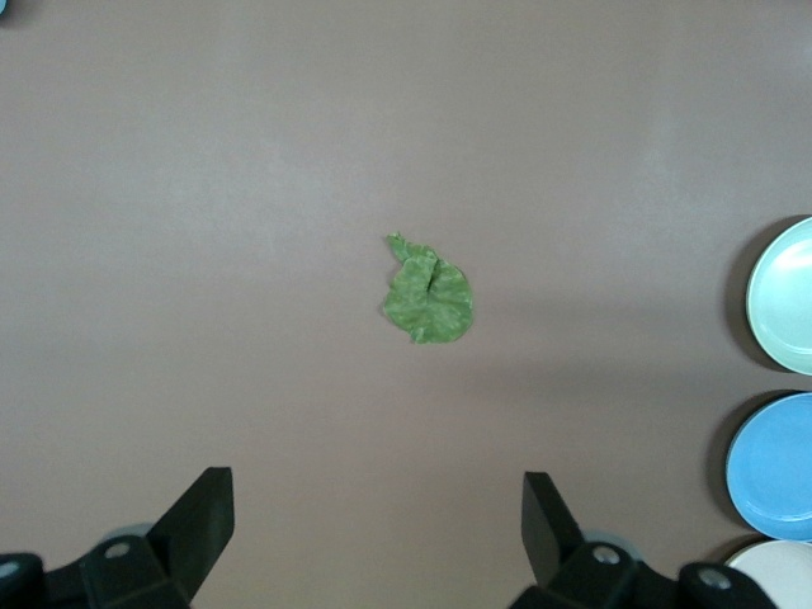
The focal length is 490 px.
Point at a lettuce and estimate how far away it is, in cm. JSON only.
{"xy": [428, 292], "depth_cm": 60.3}
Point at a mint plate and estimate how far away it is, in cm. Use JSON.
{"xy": [784, 296], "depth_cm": 60.0}
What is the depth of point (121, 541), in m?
0.11
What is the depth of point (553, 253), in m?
0.60
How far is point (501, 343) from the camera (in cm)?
61.7
